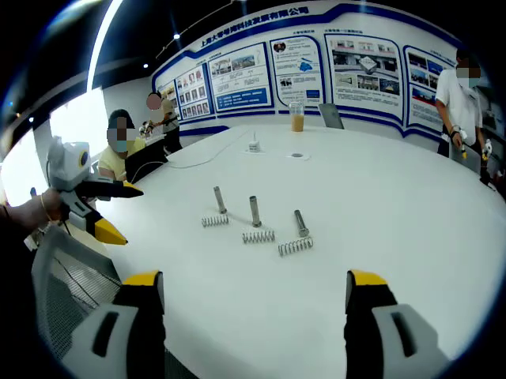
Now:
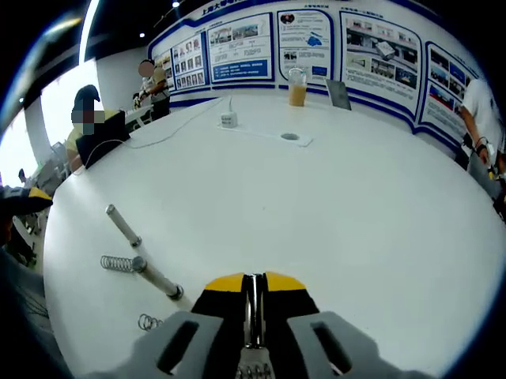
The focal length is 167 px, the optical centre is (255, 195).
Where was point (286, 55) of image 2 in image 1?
[282, 82]
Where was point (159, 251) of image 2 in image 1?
[242, 211]
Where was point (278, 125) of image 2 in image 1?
[288, 147]
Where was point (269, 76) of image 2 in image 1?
[269, 103]
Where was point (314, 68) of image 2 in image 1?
[308, 91]
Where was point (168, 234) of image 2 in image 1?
[244, 204]
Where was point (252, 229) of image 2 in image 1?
[288, 197]
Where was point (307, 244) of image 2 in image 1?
[315, 200]
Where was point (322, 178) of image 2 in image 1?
[319, 174]
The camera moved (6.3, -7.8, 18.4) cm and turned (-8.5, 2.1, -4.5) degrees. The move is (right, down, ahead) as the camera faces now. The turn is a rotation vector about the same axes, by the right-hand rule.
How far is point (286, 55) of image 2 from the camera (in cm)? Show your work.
In image 1: (282, 82)
Lens distortion: too large to triangulate
Depth ≈ 147.7 cm
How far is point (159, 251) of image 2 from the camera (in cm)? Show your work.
In image 1: (242, 211)
Lens distortion: too large to triangulate
Depth ≈ 14.8 cm
